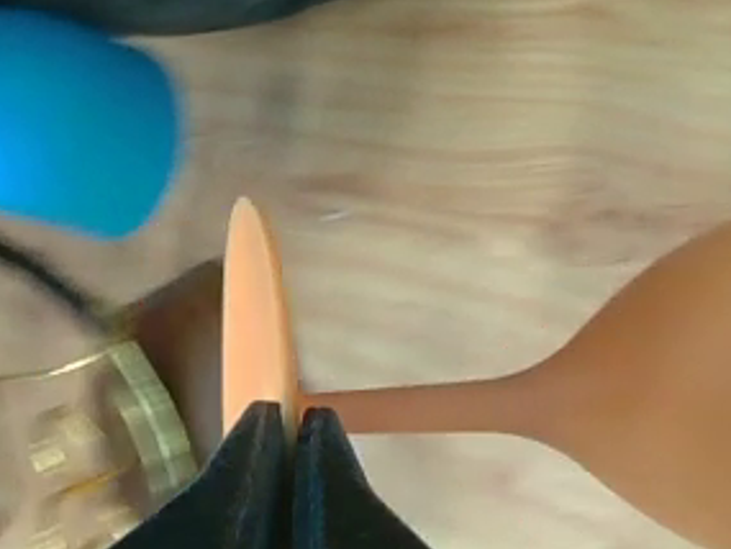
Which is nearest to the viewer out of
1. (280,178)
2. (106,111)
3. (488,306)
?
(106,111)

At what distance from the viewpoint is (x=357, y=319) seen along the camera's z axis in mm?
461

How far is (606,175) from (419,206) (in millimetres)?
87

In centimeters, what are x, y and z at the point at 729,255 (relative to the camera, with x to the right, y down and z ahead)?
(6.4, -0.3, 17.7)

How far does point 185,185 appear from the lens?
53.1 centimetres

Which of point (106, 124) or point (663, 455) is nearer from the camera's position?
point (663, 455)

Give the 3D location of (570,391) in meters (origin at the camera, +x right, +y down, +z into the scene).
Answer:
(0.036, 0.020, 0.175)

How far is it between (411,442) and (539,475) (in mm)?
63

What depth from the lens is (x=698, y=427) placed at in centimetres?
16.8

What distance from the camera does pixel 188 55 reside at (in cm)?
53.4

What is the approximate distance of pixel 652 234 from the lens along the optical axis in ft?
1.26

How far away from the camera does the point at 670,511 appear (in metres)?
0.17

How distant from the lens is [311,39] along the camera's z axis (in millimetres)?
486

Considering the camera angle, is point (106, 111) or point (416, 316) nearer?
point (106, 111)

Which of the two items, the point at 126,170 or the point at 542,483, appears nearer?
the point at 126,170

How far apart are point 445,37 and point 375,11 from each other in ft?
0.14

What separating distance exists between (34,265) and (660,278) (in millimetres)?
364

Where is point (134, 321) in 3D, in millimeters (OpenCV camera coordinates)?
(-123, 25, 528)

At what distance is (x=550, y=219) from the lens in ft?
1.34

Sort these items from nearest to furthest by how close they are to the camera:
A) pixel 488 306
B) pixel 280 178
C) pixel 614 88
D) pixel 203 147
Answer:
pixel 614 88 → pixel 488 306 → pixel 280 178 → pixel 203 147

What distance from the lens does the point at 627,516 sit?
0.38 metres

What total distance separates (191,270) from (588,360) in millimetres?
367

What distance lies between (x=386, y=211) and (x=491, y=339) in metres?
0.08
